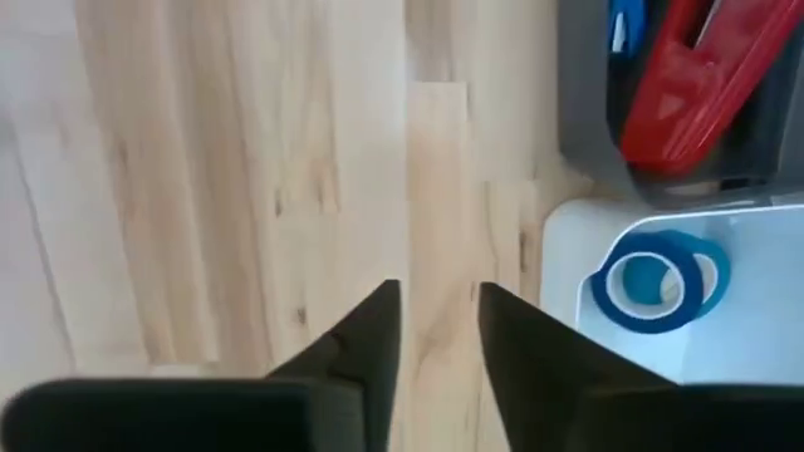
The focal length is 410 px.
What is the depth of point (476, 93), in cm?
25.1
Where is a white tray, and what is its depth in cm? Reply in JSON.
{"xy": [754, 339], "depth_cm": 26.5}
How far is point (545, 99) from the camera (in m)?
0.257
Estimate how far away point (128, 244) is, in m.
0.247
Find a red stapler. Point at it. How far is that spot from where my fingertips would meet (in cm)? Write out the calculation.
Where the fingertips would meet: at (442, 297), depth ≈ 10.9 cm
Red stapler: at (691, 75), depth ≈ 21.2 cm
Forward = object depth - fingertip depth = 21.2 - 10.9 = 10.3 cm
Right of the fingertips ≈ 14.1 cm
Down from the fingertips ≈ -9.8 cm
Distance = sqrt(forward^2 + right^2 + down^2) = sqrt(10.3^2 + 14.1^2 + (-9.8)^2) = 20.0 cm
